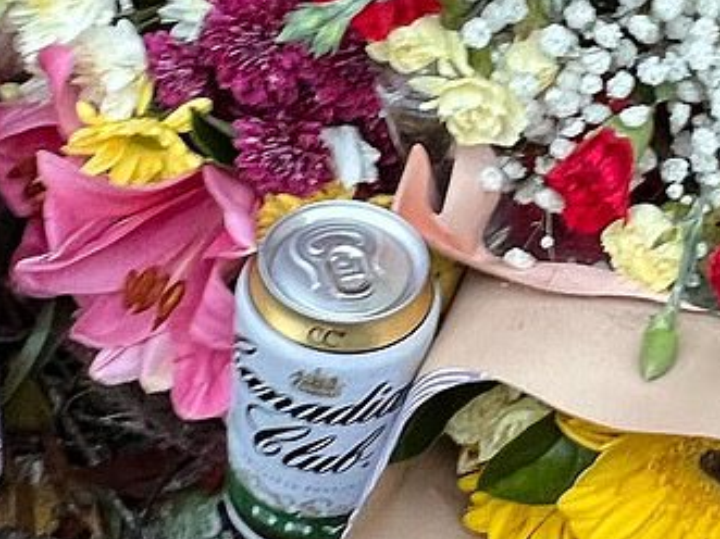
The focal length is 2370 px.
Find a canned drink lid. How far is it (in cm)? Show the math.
Pixel: (344, 266)
Edges: (257, 255), (427, 277)
Size in pixels = sqrt((427 - 257)**2 + (277 - 255)**2) = 171 px
Actual size ~ 5.6 cm
Depth = focal length * actual size / size in pixels = 2370 * 5.6 / 171 = 77.6 cm
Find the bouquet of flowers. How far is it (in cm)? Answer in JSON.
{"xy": [708, 83], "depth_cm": 80.2}
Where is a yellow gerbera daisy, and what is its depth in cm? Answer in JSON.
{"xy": [718, 529], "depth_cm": 78.2}
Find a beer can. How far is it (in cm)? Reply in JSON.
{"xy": [320, 370], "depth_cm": 76.7}
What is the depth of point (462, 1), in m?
0.81
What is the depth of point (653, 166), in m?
0.81
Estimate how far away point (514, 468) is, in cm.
80.4
